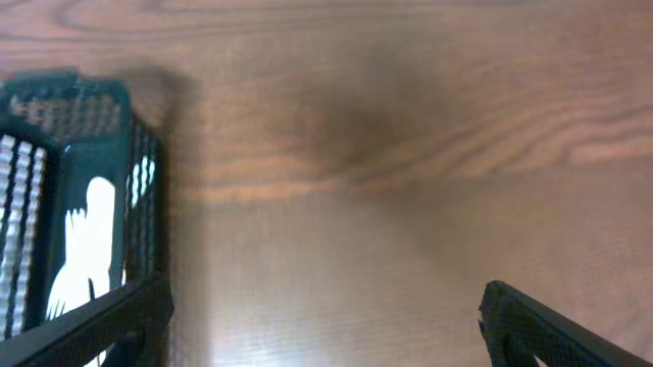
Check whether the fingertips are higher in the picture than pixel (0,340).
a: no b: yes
b
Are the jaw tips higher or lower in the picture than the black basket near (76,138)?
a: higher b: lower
b
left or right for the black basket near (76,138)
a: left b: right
a
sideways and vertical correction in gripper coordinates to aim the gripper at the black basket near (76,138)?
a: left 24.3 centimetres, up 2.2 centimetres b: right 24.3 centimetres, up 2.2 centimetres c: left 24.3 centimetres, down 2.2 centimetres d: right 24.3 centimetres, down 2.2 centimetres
c
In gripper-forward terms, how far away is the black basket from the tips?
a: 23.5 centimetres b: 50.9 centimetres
a
